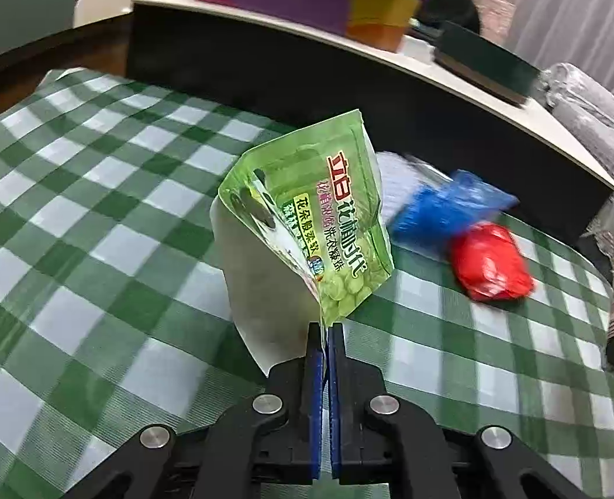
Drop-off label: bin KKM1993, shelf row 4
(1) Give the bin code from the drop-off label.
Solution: The bin code is KKM1993.
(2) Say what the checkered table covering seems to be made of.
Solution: Woven fabric
(3) Range to the point at [95, 41]?
Solution: 51.5 in
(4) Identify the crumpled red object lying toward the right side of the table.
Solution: It is a small, shiny red packet or piece of crumpled plastic wrapping.
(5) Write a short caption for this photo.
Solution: A robotic gripper holds a piece of printed packaging above a checkered tablecloth.
(6) How far off is the green pouch at [320, 212] from whoever took this picture?
Solution: 6.3 in
